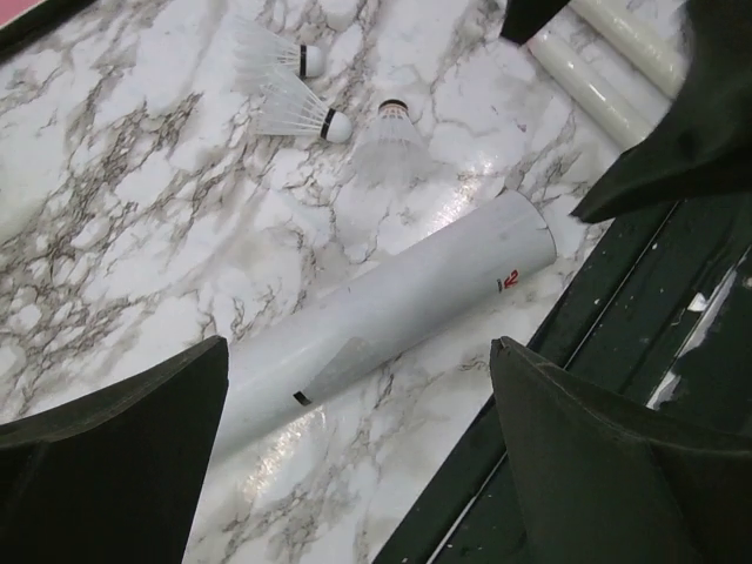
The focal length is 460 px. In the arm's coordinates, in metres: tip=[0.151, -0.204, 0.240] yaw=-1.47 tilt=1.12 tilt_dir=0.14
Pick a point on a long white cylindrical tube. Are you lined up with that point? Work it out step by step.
Long white cylindrical tube: pixel (330, 343)
Where the gripper would land, going straight down: (393, 379)
Gap right in the picture: about -0.039 m
Gap up in the picture: about 0.021 m
Picture right, in the arm's axes = (cos(yaw), sin(yaw)) = (cos(-1.47), sin(-1.47)) = (0.101, -0.995)
Picture up, in the arm's axes = (-sin(yaw), cos(yaw)) = (0.995, 0.101)
Move = gap right * picture right + gap up * picture up = -0.039 * (0.101, -0.995) + 0.021 * (0.995, 0.101) = (0.017, 0.041) m
Target = tip + move = (0.151, -0.204) + (0.017, 0.041) = (0.168, -0.163) m
Distance to move = sqrt(0.017^2 + 0.041^2) = 0.044 m
Lined up (within 0.02 m)? 0.044 >= 0.02, so no
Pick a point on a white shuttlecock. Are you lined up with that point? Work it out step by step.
White shuttlecock: pixel (262, 52)
Where the gripper would land, going straight down: (393, 379)
Gap right in the picture: about -0.108 m
Gap up in the picture: about 0.274 m
Picture right, in the arm's axes = (cos(yaw), sin(yaw)) = (cos(-1.47), sin(-1.47)) = (0.101, -0.995)
Picture up, in the arm's axes = (-sin(yaw), cos(yaw)) = (0.995, 0.101)
Move = gap right * picture right + gap up * picture up = -0.108 * (0.101, -0.995) + 0.274 * (0.995, 0.101) = (0.262, 0.135) m
Target = tip + move = (0.151, -0.204) + (0.262, 0.135) = (0.413, -0.069) m
Distance to move = sqrt(0.262^2 + 0.135^2) = 0.295 m
Lined up (within 0.02 m)? 0.295 >= 0.02, so no
